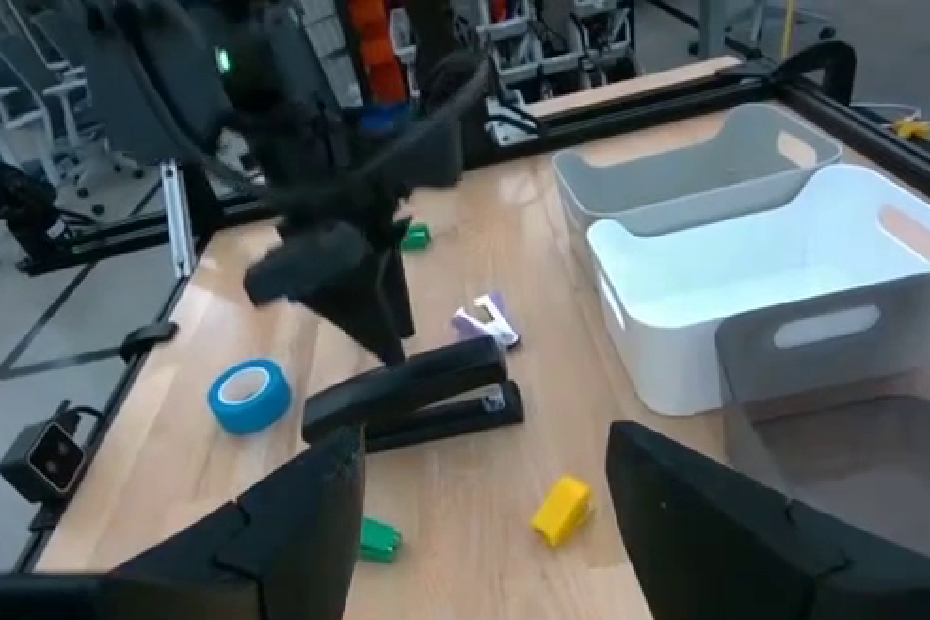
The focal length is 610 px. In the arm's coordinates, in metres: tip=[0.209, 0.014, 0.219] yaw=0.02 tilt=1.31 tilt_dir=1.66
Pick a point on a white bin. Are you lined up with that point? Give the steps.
White bin: at (857, 234)
Spot straight below the gripper: below the picture
Offset right in the picture ≈ 0.257 m
Offset up in the picture ≈ 0.311 m
Picture right, in the arm's axes = (cos(yaw), sin(yaw)) = (cos(0.02), sin(0.02)) = (1.000, 0.020)
Picture up, in the arm's axes = (-sin(yaw), cos(yaw)) = (-0.020, 1.000)
Move = offset right · picture right + offset up · picture up = 0.257 · (1.000, 0.020) + 0.311 · (-0.020, 1.000) = (0.251, 0.316) m
Target = tip + move = (0.209, 0.014) + (0.251, 0.316) = (0.460, 0.330) m
Distance to move = √(0.251² + 0.316²) = 0.404 m
Lined up (within 0.02 m)? 0.404 ≥ 0.02, so no
